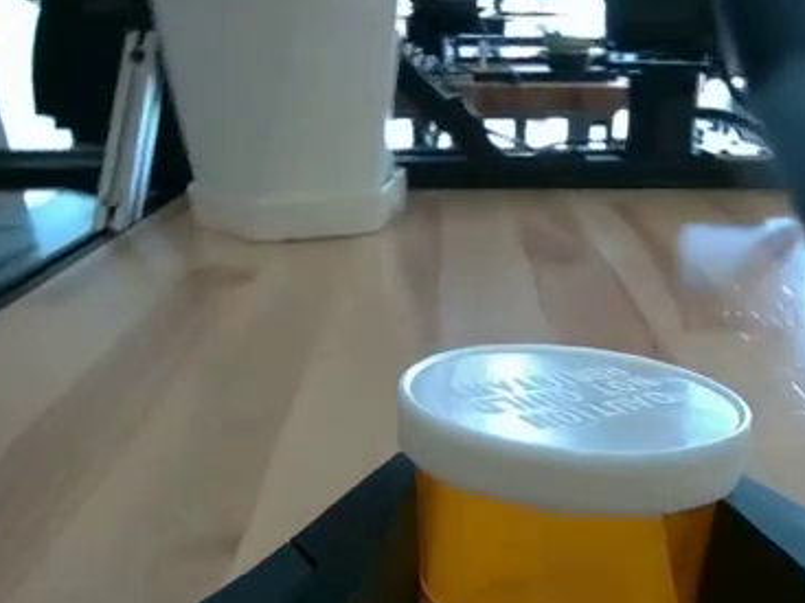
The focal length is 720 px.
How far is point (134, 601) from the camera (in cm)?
13.4
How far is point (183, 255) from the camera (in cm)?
36.1
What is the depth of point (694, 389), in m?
0.087
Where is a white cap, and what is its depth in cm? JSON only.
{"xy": [549, 426], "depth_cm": 7.6}
